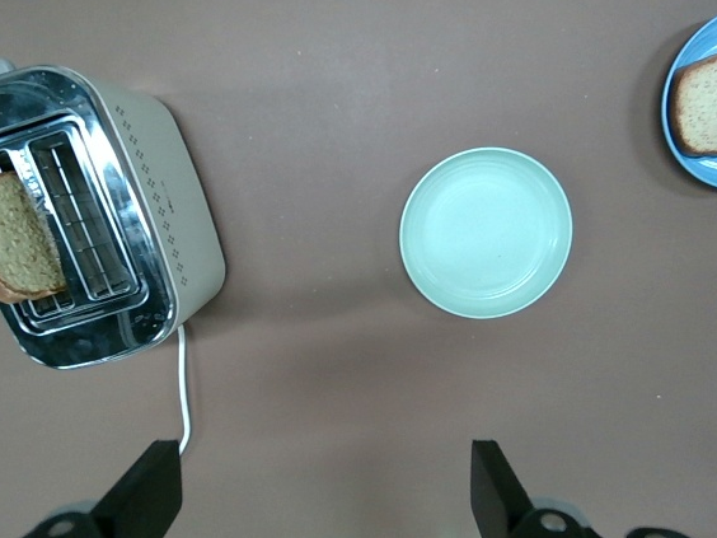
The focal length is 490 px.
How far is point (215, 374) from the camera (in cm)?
62.8
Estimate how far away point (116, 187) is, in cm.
40.2
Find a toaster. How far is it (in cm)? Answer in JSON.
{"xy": [95, 150], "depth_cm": 39.7}
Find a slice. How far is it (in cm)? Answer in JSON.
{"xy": [3, 242], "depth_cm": 38.9}
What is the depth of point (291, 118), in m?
0.57
